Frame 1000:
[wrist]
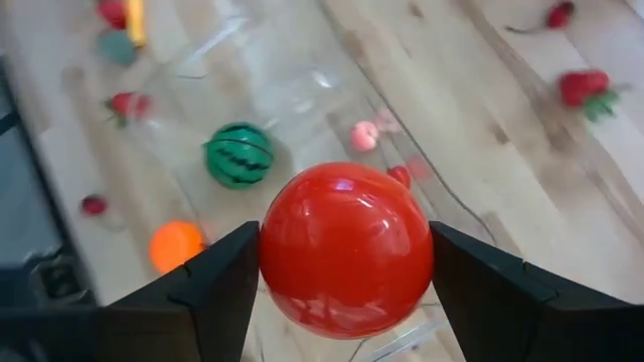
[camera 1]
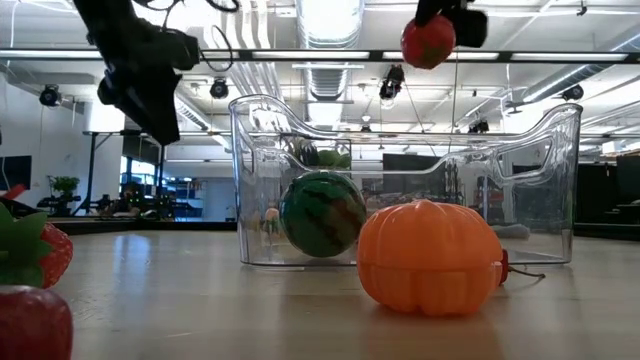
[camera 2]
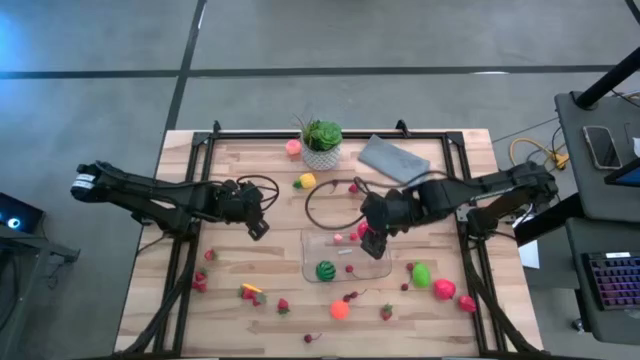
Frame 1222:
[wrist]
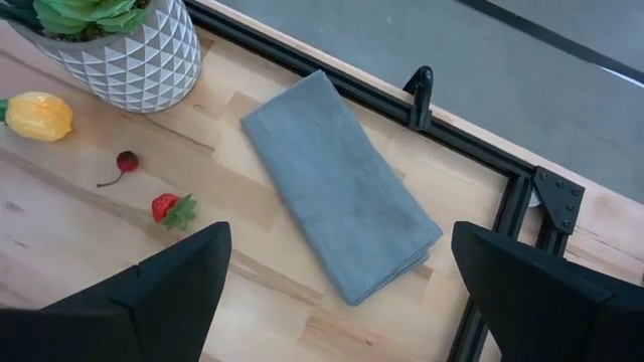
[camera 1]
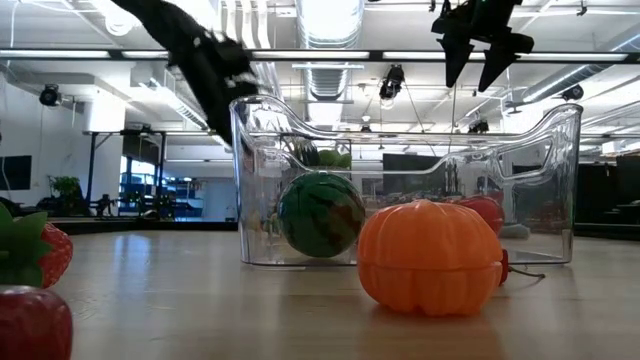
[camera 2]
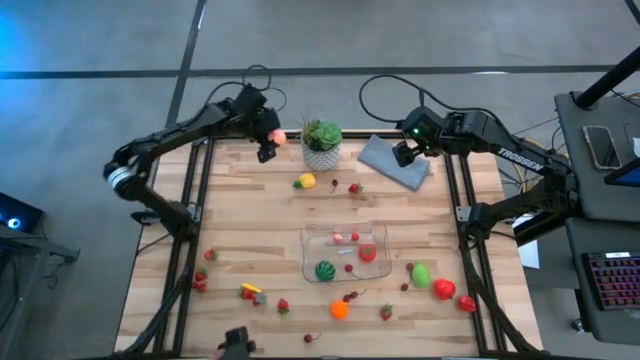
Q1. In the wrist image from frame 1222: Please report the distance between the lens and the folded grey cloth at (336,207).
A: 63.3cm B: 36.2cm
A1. B

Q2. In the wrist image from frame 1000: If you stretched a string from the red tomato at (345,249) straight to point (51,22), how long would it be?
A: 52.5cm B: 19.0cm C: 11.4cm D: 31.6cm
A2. A

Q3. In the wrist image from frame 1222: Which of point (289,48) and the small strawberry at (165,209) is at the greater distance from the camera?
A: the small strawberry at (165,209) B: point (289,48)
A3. B

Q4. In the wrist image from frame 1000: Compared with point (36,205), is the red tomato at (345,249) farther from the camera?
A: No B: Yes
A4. A

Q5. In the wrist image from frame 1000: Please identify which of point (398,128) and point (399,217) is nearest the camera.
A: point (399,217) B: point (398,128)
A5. A

